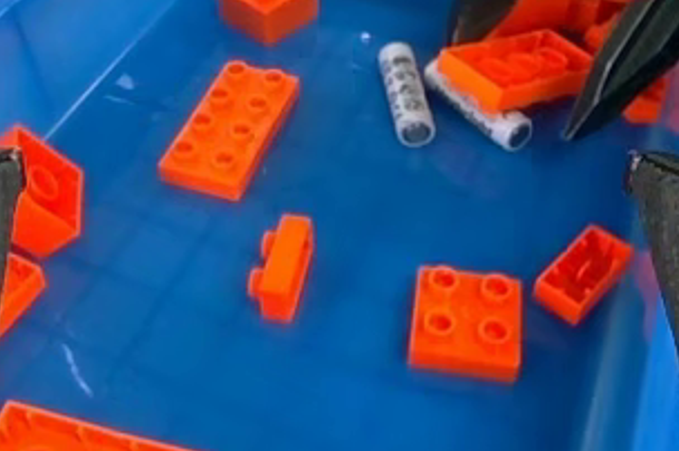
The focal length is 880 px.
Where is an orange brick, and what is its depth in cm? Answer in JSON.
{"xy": [465, 331], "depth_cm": 24.0}
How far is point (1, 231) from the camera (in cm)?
9.6
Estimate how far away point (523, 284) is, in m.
0.26
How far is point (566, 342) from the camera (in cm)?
24.2
